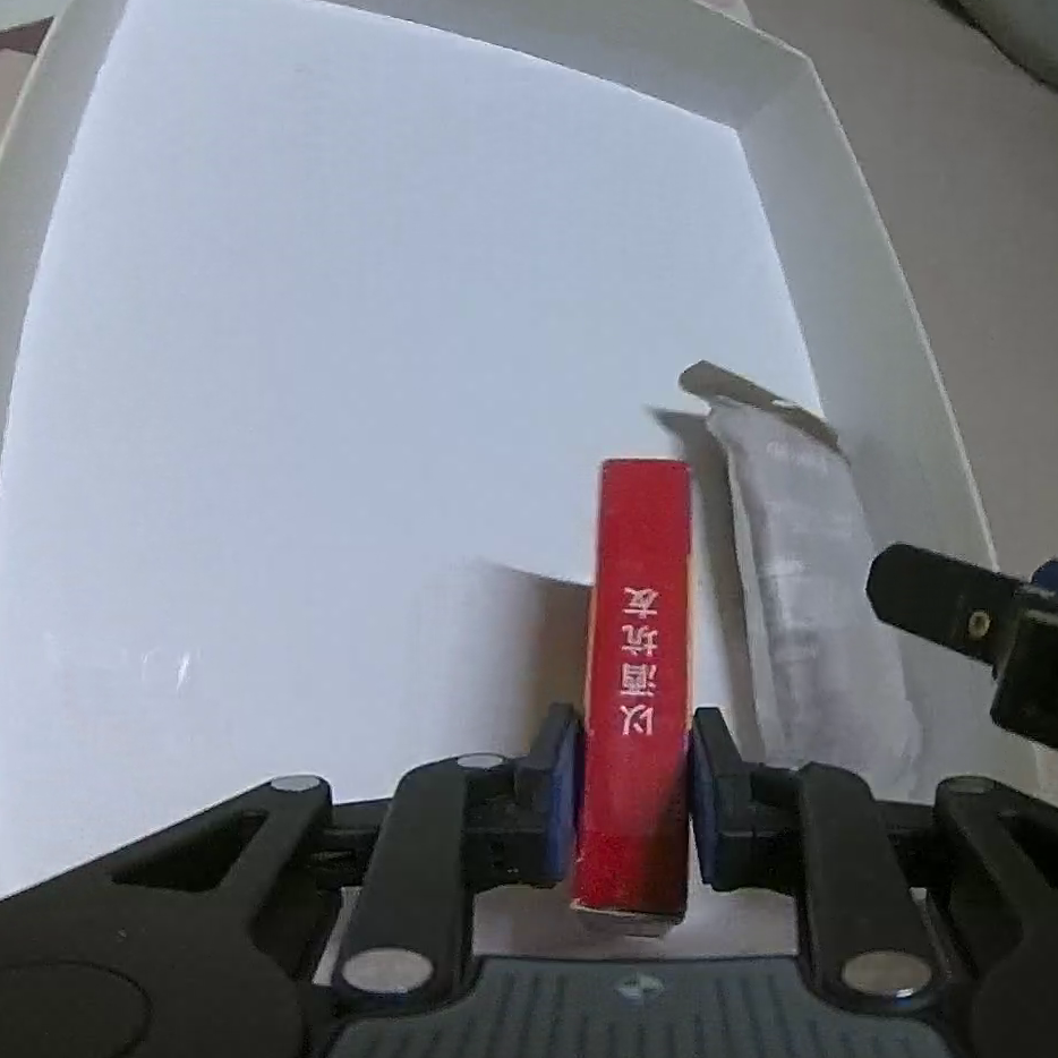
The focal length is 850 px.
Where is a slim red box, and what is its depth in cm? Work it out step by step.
Position in the image: (636, 696)
Endpoints: (586, 693), (689, 699)
Apparent size = sqrt((689 - 586)**2 + (699 - 693)**2) = 103 px
Real size ~ 1.7 cm
Depth = focal length * real size / apparent size = 850 * 1.7 / 103 = 14.0 cm
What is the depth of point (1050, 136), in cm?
74.9
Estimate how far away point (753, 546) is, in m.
0.233
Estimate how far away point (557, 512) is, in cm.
22.7
